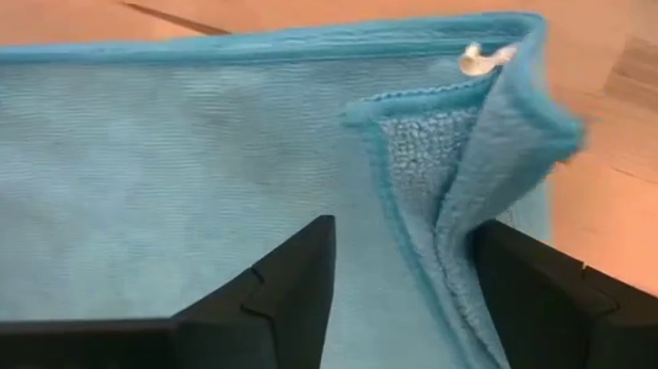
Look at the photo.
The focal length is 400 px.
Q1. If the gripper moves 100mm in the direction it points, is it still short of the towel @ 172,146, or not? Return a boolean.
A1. false

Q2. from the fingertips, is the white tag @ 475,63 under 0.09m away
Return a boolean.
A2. true

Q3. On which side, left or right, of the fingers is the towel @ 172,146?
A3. left

